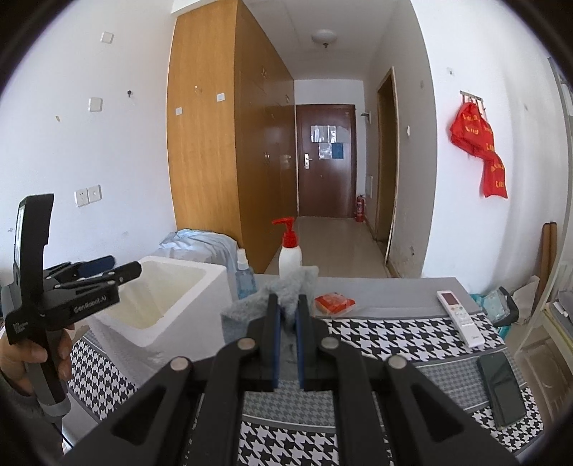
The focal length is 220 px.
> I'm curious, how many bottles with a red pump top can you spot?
There is one bottle with a red pump top.
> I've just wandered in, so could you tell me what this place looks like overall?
It's a white-walled room that opens onto a short hallway ending in a brown door, with a tall wooden cabinet beside it. In the foreground there is a surface with a black-and-white checked pattern, holding a white bin or box and a few small household items. Something red hangs on the wall to the right.
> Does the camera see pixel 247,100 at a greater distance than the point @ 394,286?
yes
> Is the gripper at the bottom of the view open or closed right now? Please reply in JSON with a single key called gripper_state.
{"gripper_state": "closed"}
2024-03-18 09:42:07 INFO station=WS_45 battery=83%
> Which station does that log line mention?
Station WS_45
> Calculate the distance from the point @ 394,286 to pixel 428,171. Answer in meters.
1.07 metres
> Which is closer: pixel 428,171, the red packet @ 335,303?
the red packet @ 335,303
